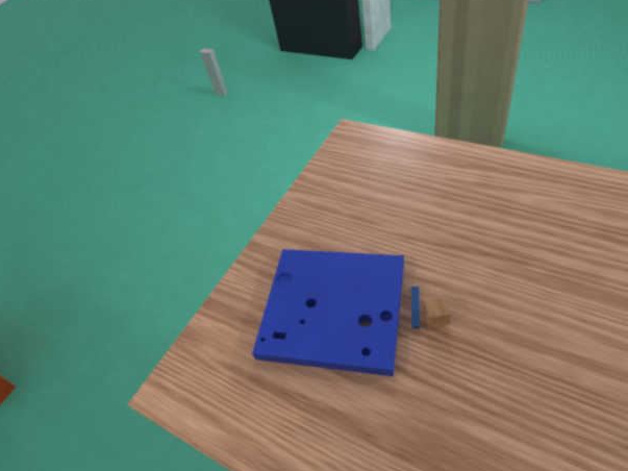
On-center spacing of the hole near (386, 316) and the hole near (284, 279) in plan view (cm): 18.0 cm
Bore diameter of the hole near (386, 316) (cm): 1.9 cm
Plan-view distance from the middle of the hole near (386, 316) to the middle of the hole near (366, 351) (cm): 6.5 cm
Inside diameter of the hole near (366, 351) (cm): 1.3 cm
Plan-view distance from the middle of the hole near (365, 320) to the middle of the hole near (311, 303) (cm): 9.1 cm
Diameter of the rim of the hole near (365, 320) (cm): 2.1 cm
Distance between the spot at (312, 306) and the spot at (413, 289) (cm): 16.2 cm
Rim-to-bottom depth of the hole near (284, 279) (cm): 0.4 cm
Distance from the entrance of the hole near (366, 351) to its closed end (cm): 1.4 cm
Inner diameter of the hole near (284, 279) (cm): 2.6 cm
